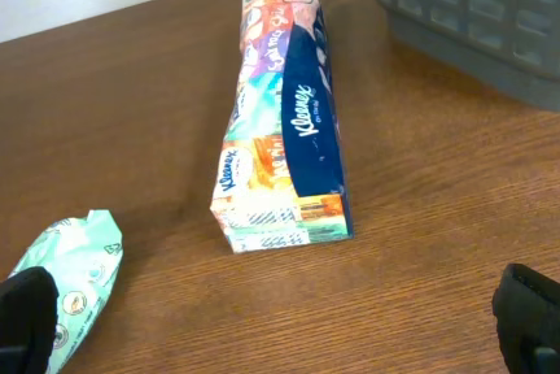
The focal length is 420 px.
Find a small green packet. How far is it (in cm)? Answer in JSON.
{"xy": [70, 283], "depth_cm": 8.7}
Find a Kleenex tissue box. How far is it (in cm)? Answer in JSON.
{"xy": [284, 120], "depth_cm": 25.7}
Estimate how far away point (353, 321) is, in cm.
22.4
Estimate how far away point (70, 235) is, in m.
0.24
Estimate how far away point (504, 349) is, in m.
0.08
